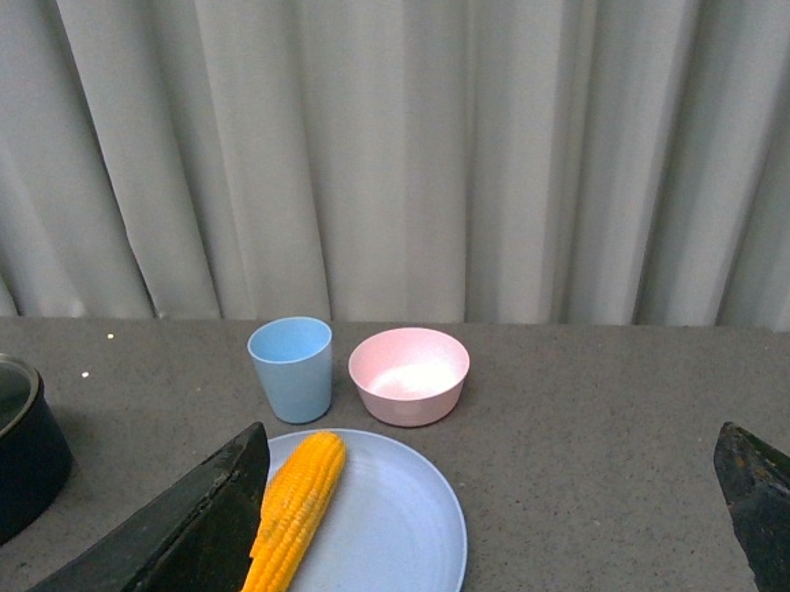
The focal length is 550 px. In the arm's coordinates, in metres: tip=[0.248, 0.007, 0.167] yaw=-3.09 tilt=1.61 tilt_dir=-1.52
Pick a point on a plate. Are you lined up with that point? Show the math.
Plate: pixel (384, 566)
Going straight down, the gripper lands: below the image
Gap right in the image ≈ -0.055 m
Gap up in the image ≈ 0.183 m
Image right, in the arm's axes = (cos(yaw), sin(yaw)) = (cos(-3.09), sin(-3.09)) = (-0.999, -0.052)
Image up, in the arm's axes = (-sin(yaw), cos(yaw)) = (0.052, -0.999)
Move = gap right · image right + gap up · image up = -0.055 · (-0.999, -0.052) + 0.183 · (0.052, -0.999) = (0.064, -0.180) m
Goal = tip + move = (0.248, 0.007) + (0.064, -0.180) = (0.312, -0.173) m
Length of the move = √(0.064² + (-0.180)²) = 0.191 m
Lined up (within 0.02 m)? 0.191 ≥ 0.02, so no
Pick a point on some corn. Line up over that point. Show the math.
Corn: pixel (298, 493)
Going straight down, the gripper lands: below the image
Gap right in the image ≈ -0.117 m
Gap up in the image ≈ 0.212 m
Image right, in the arm's axes = (cos(yaw), sin(yaw)) = (cos(-3.09), sin(-3.09)) = (-0.999, -0.052)
Image up, in the arm's axes = (-sin(yaw), cos(yaw)) = (0.052, -0.999)
Move = gap right · image right + gap up · image up = -0.117 · (-0.999, -0.052) + 0.212 · (0.052, -0.999) = (0.128, -0.206) m
Goal = tip + move = (0.248, 0.007) + (0.128, -0.206) = (0.376, -0.199) m
Length of the move = √(0.128² + (-0.206)²) = 0.243 m
Lined up already (within 0.02 m)? 0.243 ≥ 0.02, so no
